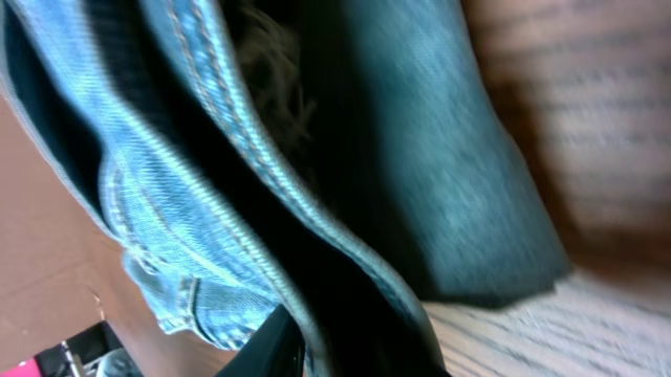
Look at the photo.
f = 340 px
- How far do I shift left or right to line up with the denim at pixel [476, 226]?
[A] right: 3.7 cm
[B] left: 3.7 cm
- [A]
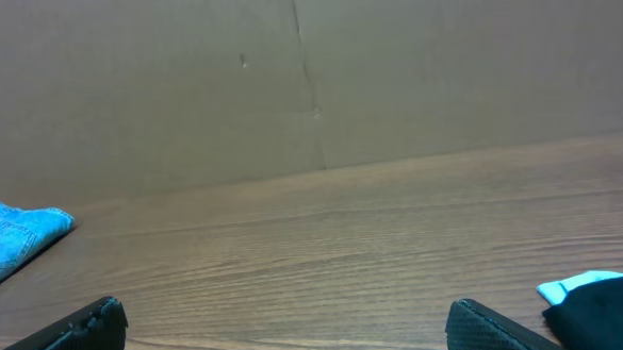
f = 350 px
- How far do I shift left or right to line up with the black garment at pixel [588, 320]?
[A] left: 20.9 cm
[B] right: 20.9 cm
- [B]
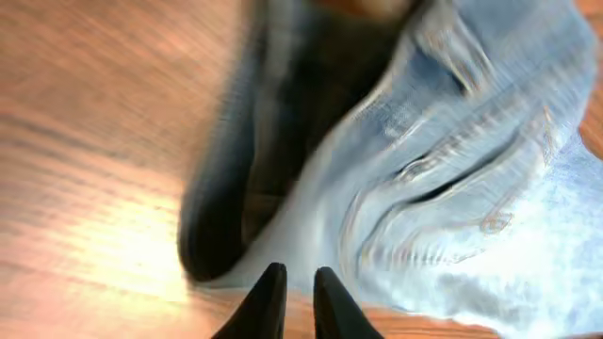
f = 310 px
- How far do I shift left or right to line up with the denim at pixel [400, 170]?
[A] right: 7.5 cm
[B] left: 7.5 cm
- [A]
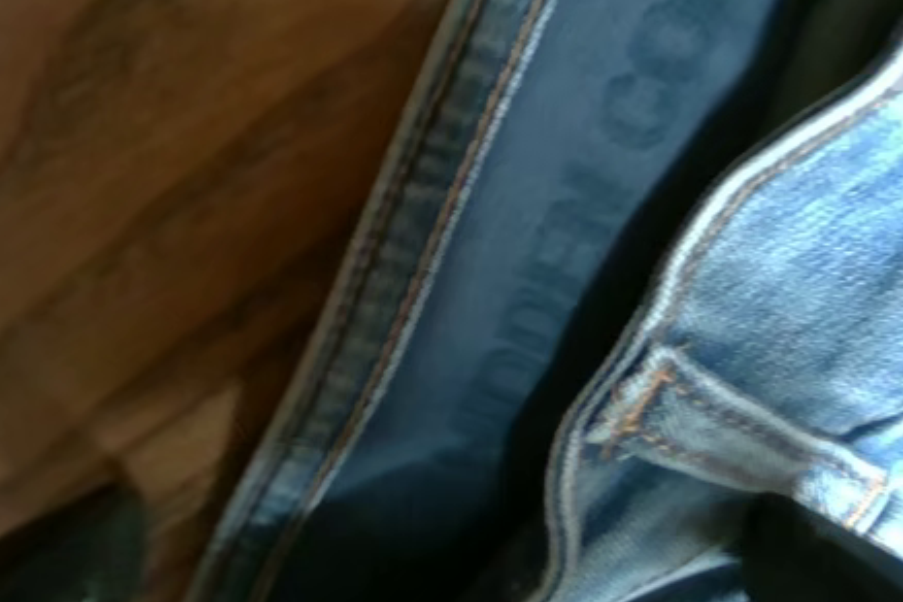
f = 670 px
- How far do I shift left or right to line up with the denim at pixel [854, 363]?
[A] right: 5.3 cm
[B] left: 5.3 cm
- [A]
